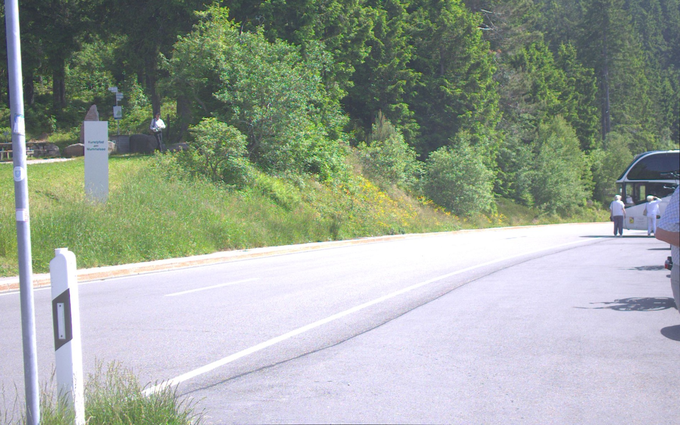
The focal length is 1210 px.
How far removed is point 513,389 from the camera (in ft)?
29.8

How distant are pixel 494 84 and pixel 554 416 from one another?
6873 centimetres

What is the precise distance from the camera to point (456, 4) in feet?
253

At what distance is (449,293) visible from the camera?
1775cm

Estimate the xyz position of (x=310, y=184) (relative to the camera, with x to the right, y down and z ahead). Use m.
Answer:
(-1.13, -0.99, 50.85)

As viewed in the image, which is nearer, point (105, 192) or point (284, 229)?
point (105, 192)

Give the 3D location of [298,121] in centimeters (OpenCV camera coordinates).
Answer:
(-164, -359, 5043)

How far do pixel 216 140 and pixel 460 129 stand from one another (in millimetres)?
34939

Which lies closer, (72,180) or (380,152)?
(72,180)

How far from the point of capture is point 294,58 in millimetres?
48236

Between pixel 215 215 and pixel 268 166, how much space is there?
11.7m

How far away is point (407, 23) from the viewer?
245 feet

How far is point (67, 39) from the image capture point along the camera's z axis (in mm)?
64080

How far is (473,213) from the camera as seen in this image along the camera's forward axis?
229 ft

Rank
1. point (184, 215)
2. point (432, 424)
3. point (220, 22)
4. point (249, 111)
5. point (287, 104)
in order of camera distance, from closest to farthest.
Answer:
point (432, 424), point (184, 215), point (249, 111), point (287, 104), point (220, 22)

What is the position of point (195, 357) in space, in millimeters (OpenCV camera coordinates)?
(-1293, 1350, 11018)

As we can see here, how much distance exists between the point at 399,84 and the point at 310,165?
75.6 feet

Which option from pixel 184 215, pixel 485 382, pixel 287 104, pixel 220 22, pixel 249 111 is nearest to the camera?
pixel 485 382

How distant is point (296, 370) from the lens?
33.1 ft

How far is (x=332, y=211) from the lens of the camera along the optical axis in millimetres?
49670

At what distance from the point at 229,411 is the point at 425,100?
68.4 meters

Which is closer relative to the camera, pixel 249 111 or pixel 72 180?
pixel 72 180

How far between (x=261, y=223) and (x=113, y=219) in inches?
390
